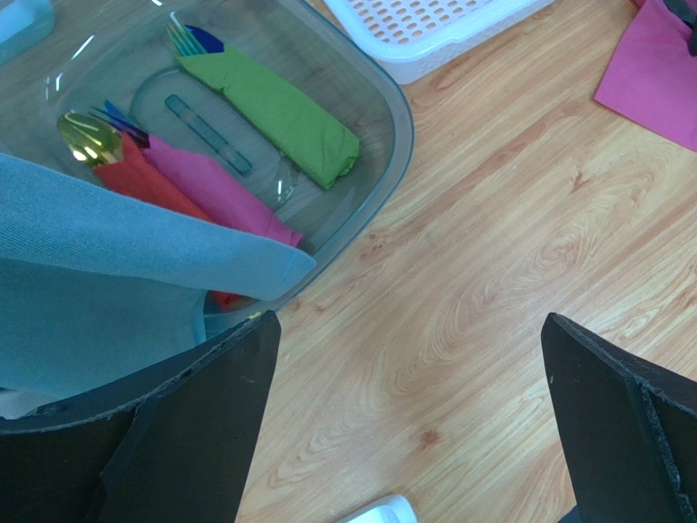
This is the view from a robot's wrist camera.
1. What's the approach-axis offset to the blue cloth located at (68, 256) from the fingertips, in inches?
Roughly 0.4 inches ahead of the tips.
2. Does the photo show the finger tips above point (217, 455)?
Yes.
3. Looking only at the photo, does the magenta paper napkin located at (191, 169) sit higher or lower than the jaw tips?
In the photo, the magenta paper napkin located at (191, 169) appears higher than the jaw tips.
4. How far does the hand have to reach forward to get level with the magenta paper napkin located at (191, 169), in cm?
Still 23.2 centimeters.
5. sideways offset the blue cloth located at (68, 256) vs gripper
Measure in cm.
Around 10.4 centimeters to the left.
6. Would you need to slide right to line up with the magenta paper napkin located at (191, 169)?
no
